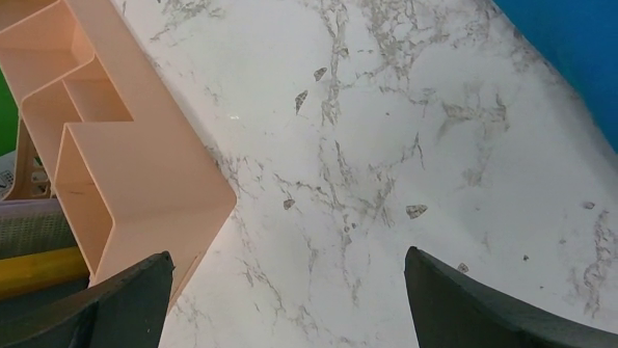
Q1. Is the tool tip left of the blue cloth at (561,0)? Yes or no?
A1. Yes

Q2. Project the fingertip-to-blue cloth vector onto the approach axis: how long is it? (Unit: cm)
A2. Around 6.0 cm to go.

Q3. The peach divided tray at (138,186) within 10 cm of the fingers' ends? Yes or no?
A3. No

